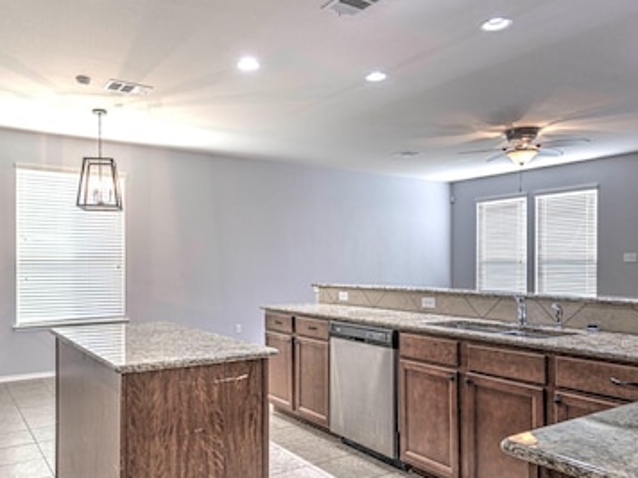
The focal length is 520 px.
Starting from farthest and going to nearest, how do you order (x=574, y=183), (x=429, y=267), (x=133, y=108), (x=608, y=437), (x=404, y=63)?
(x=429, y=267), (x=574, y=183), (x=133, y=108), (x=404, y=63), (x=608, y=437)

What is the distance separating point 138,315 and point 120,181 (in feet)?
5.29

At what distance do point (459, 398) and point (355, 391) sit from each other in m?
0.83

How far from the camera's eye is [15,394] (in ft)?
15.3

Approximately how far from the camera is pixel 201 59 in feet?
11.5

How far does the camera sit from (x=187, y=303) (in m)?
6.48

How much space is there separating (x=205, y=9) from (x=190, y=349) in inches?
72.5

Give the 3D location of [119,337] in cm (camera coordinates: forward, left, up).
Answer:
(242, 97, -48)

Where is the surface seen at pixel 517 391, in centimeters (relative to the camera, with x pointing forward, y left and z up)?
(272, -97, -76)

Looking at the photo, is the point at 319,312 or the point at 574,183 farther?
the point at 574,183

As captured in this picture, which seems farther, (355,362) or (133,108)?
(133,108)

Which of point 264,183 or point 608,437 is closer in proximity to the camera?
point 608,437

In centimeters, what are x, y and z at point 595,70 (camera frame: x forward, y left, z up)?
(405, -194, 119)

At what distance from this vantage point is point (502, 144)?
632 cm

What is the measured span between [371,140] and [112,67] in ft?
10.9

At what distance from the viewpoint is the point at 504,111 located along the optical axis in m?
5.06

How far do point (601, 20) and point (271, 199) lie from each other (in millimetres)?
4755

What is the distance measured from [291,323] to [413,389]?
131 centimetres

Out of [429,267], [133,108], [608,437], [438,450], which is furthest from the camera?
[429,267]

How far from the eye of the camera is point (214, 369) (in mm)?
2050

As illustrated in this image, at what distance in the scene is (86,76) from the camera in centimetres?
370

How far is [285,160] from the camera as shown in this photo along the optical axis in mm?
7288

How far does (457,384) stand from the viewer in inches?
118
